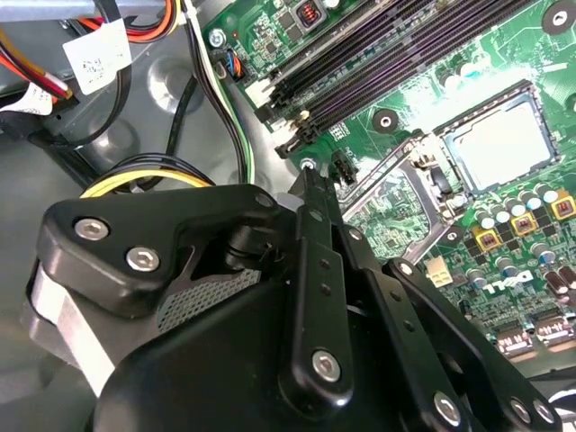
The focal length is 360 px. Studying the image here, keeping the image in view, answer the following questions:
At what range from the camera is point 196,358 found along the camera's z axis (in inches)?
2.40

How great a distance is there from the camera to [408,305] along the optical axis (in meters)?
0.093

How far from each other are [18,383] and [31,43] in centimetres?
13.8

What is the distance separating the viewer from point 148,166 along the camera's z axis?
0.142m

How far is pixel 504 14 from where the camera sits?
0.452 ft

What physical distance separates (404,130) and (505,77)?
0.046 metres

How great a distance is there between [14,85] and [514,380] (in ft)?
0.573

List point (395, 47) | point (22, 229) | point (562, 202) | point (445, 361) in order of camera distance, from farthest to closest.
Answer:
point (22, 229)
point (562, 202)
point (395, 47)
point (445, 361)

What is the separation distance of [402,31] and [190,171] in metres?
0.107

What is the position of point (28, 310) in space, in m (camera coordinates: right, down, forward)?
(-0.060, 0.022, 0.082)

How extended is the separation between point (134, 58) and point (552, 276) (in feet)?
0.819

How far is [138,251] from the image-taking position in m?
0.074

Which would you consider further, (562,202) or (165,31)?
(562,202)

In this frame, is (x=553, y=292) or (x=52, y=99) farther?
(x=553, y=292)

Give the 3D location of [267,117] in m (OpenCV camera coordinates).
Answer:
(-0.009, -0.042, 0.156)

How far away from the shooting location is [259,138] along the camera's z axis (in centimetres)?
18.9

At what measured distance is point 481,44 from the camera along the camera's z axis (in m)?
0.147

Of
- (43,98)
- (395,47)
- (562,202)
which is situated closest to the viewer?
(43,98)

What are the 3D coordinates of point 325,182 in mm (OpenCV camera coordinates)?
(17, -14, 160)

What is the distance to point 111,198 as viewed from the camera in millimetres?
84

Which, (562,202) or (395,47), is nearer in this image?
(395,47)

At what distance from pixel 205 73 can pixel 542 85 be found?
147 mm

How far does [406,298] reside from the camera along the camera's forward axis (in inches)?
3.78
